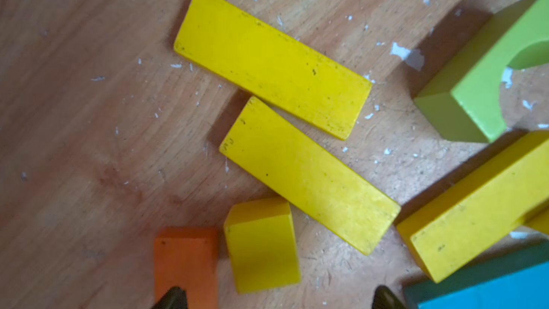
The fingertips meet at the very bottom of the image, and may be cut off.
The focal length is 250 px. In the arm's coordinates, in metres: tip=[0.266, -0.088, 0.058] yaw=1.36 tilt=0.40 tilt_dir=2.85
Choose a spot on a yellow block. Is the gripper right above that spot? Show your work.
Yellow block: at (262, 144)
Spot straight below the gripper: (276, 273)
Error right in the picture ≈ -0.006 m
Error up in the picture ≈ 0.053 m
Picture right, in the arm's axes = (cos(yaw), sin(yaw)) = (cos(1.36), sin(1.36)) = (0.209, 0.978)
Picture up, in the arm's axes = (-sin(yaw), cos(yaw)) = (-0.978, 0.209)
Move = error right × picture right + error up × picture up = -0.006 × (0.209, 0.978) + 0.053 × (-0.978, 0.209) = (-0.053, 0.005) m
Goal = tip + move = (0.266, -0.088) + (-0.053, 0.005) = (0.213, -0.083) m
Distance to move = √((-0.053)² + 0.005²) = 0.053 m
Lined up (within 0.02 m)? 0.053 ≥ 0.02, so no
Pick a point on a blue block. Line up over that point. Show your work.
Blue block: at (504, 292)
Spot straight below the gripper: (276, 273)
Error right in the picture ≈ 0.120 m
Error up in the picture ≈ -0.019 m
Picture right, in the arm's axes = (cos(yaw), sin(yaw)) = (cos(1.36), sin(1.36)) = (0.209, 0.978)
Picture up, in the arm's axes = (-sin(yaw), cos(yaw)) = (-0.978, 0.209)
Move = error right × picture right + error up × picture up = 0.120 × (0.209, 0.978) + (-0.019) × (-0.978, 0.209) = (0.044, 0.113) m
Goal = tip + move = (0.266, -0.088) + (0.044, 0.113) = (0.310, 0.025) m
Distance to move = √(0.044² + 0.113²) = 0.121 m
Lined up before moving (within 0.02 m)? 0.121 ≥ 0.02, so no
